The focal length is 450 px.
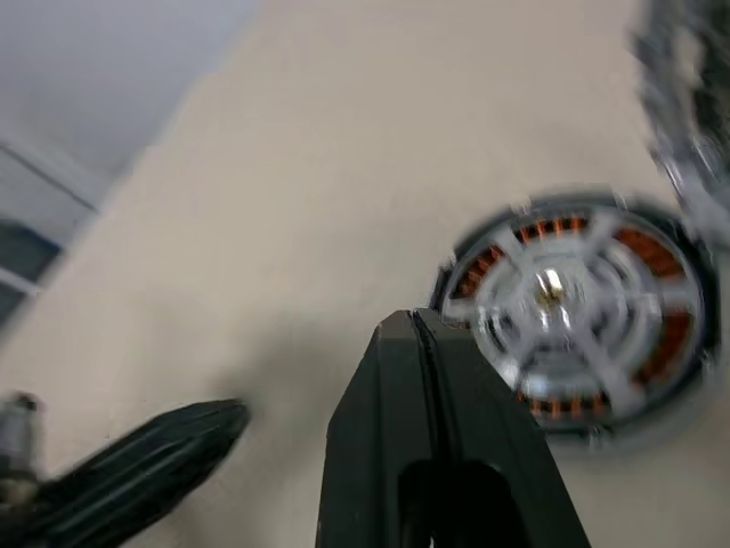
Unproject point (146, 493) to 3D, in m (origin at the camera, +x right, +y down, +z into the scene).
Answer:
(-0.074, 0.076, 0.153)

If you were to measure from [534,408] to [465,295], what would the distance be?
1.85 inches

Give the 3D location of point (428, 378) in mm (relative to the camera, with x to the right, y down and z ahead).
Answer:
(11, 17, 72)

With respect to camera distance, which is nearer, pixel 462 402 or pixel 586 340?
pixel 462 402

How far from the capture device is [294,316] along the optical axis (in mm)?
244

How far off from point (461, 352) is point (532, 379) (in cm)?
7.6

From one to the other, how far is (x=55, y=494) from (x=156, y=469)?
3.6cm

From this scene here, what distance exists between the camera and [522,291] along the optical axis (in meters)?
0.154

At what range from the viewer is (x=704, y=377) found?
11.8 centimetres

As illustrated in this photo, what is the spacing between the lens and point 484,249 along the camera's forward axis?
171 millimetres

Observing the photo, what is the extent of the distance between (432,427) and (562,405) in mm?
85

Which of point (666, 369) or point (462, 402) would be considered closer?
point (462, 402)

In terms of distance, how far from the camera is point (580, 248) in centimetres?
15.0

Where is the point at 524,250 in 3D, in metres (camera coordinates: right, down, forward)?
(0.059, -0.008, 0.162)

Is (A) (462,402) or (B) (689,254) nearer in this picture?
(A) (462,402)

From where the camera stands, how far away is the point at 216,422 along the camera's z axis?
0.540 feet

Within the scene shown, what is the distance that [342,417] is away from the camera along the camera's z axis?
65 millimetres

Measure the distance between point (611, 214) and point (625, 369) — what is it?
5.3 centimetres

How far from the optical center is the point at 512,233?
16.8 centimetres

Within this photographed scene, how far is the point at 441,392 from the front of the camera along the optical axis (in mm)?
67
